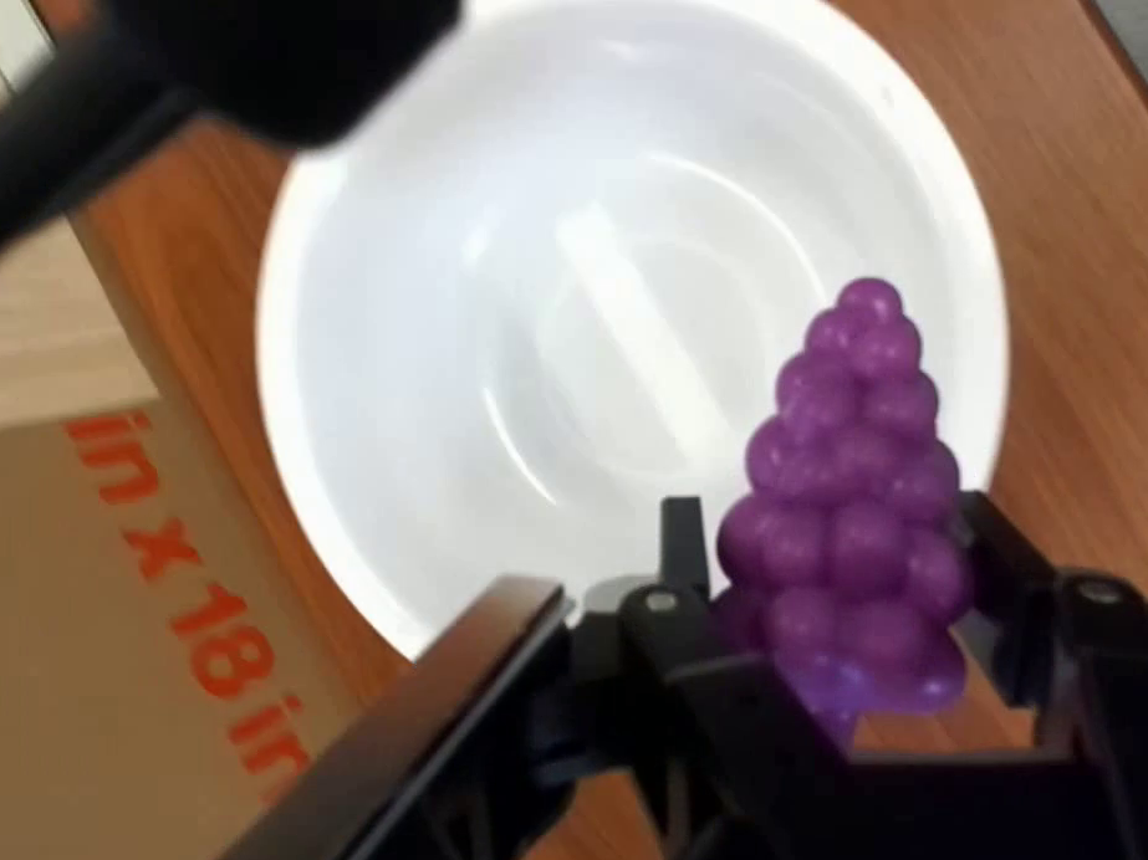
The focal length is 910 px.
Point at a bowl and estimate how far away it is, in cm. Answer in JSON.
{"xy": [578, 231], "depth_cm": 31.9}
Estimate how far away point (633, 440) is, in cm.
32.6
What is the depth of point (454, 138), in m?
0.296
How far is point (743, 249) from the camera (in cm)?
30.5
